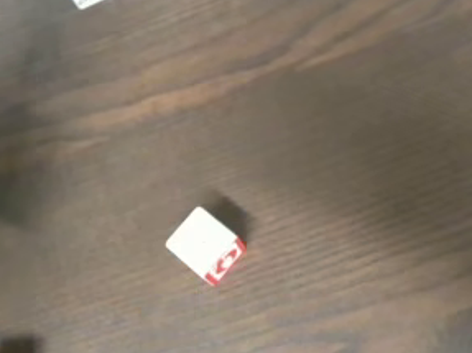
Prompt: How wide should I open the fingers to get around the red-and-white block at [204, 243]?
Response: 3.8 cm

